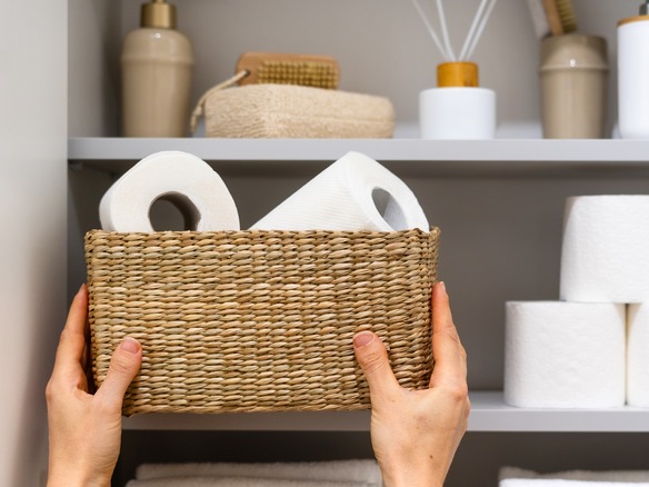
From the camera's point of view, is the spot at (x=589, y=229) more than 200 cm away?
No
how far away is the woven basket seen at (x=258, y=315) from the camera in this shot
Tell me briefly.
About 109.6 cm.
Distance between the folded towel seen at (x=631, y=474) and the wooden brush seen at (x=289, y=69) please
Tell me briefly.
Somewhere around 47.7 cm.
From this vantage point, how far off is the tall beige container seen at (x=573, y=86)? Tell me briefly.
It's roughly 130.3 cm from the lens.
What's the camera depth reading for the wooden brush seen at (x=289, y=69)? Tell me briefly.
It's roughly 128.7 cm from the lens.
